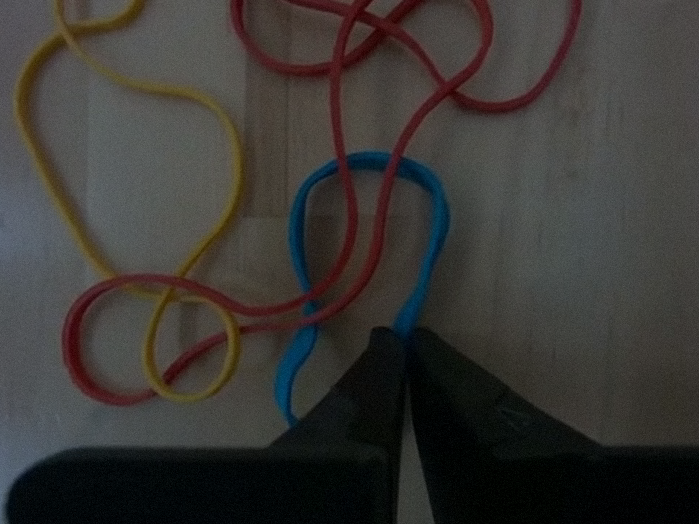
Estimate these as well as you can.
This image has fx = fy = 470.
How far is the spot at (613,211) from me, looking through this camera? approximately 4.0 in
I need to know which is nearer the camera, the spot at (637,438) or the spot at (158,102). the spot at (637,438)
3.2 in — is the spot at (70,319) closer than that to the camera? no
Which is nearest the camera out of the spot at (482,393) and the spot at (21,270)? the spot at (482,393)
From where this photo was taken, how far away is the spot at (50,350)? approximately 4.9 in
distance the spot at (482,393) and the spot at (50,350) approximately 4.4 in
